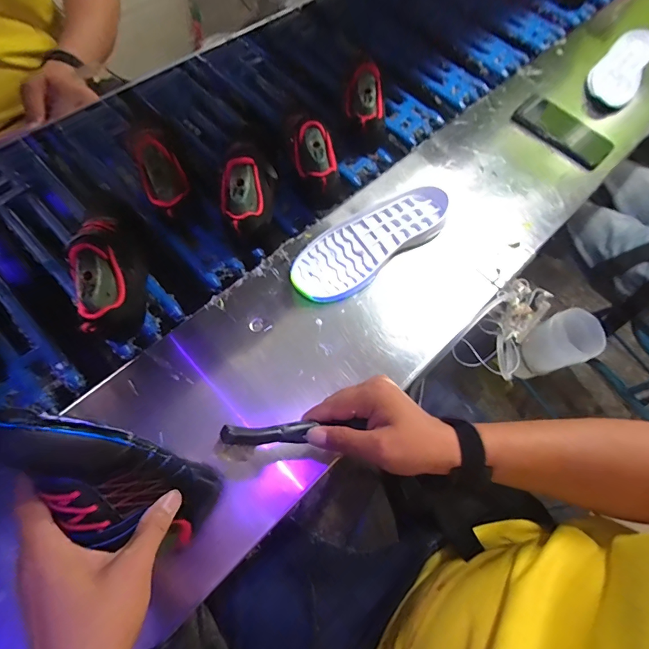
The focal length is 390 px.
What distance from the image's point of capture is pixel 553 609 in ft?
0.95

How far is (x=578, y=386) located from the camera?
1202mm

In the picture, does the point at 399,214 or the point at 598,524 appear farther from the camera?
the point at 399,214

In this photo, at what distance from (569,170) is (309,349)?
0.51m

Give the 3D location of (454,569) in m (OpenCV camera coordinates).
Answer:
(0.137, 0.260, 0.416)

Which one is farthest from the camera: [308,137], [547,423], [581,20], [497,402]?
[497,402]

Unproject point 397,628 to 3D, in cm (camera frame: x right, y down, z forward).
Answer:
(7.6, 31.4, 40.7)

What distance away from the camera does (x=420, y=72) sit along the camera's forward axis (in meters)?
0.73

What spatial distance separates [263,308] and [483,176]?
1.303 ft

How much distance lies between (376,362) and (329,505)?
0.70m

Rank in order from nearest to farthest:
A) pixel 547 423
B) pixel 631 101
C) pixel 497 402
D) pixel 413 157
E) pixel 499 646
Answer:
pixel 499 646, pixel 547 423, pixel 413 157, pixel 631 101, pixel 497 402

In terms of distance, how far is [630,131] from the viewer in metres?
0.65

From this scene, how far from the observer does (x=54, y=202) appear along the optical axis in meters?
0.56

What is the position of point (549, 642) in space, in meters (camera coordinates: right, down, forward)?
(0.155, 0.220, 0.271)

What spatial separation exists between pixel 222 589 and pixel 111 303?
0.36m

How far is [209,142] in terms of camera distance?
2.097 ft

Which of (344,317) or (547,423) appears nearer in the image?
(547,423)

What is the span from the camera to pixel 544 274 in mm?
1346

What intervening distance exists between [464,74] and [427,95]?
0.08 metres

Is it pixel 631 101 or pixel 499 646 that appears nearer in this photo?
pixel 499 646

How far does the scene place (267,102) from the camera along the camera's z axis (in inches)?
26.44

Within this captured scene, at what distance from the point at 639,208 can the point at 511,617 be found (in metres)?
0.81

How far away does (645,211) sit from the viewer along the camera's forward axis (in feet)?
2.54
